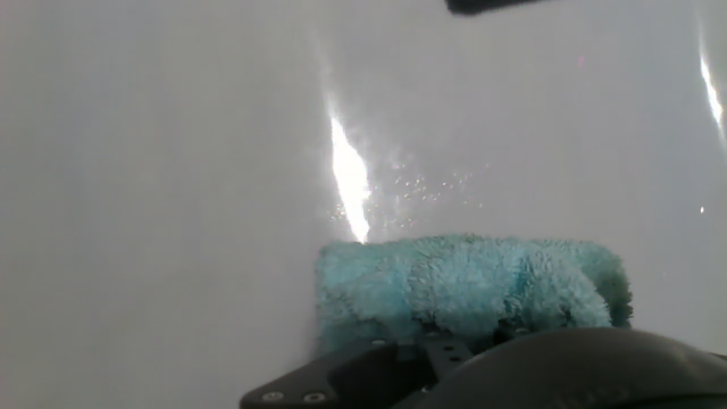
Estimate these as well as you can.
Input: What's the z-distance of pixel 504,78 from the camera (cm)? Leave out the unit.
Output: 24.4
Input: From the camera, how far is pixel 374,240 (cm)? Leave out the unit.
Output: 23.5
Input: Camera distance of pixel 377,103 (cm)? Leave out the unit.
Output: 24.1
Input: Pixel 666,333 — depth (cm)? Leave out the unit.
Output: 23.5
